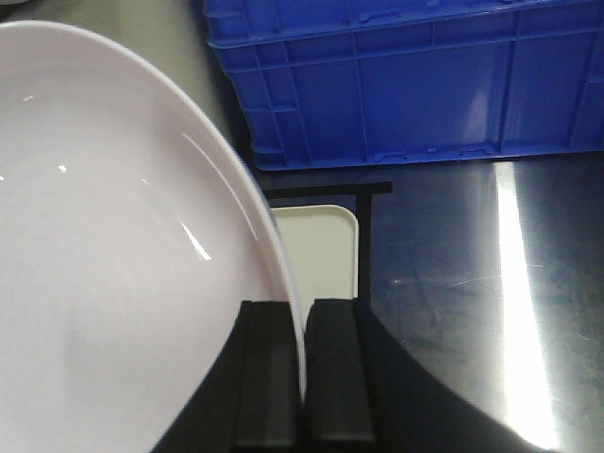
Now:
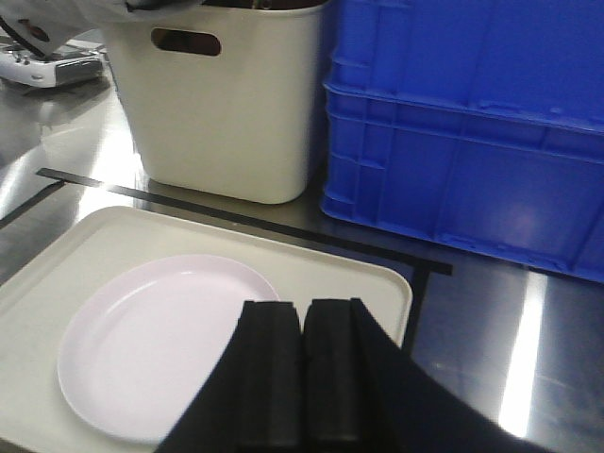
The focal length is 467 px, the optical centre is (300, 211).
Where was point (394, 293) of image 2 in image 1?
[342, 226]
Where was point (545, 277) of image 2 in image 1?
[481, 166]
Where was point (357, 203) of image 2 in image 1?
[285, 151]
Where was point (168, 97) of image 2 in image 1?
hidden
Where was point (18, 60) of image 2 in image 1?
out of view
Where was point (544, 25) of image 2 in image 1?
out of view
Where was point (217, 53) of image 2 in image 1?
hidden
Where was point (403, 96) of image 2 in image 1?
[287, 33]
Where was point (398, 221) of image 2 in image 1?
[330, 155]
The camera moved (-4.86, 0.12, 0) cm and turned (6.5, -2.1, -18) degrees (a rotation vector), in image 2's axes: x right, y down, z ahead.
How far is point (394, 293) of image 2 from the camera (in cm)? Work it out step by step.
Match in image 1: (342, 226)
Lens distortion: small
Corrected for the turn = (342, 226) rotated by (-6.5, 2.1, 18) degrees = (344, 294)
Disparity in x = 344 − 394 = -50 px
Pixels from centre = 344 − 300 = 44 px
Depth = (focal length × move right − pixels from centre × move ahead) / disparity = (467 × (-4.86) − 44 × 0) / (-50) = (-2269.62 − 0) / (-50) = -2269.62 / (-50) = 45.4 cm
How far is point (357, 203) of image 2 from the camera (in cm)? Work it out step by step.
Match in image 1: (285, 151)
Lens distortion: small
Corrected for the turn = (285, 151) rotated by (-6.5, 2.1, 18) degrees = (313, 204)
Disparity in x = 313 − 357 = -44 px
Pixels from centre = 313 − 300 = 13 px
Depth = (focal length × move right − pixels from centre × move ahead) / disparity = (467 × (-4.86) − 13 × 0) / (-44) = (-2269.62 − 0) / (-44) = -2269.62 / (-44) = 51.6 cm
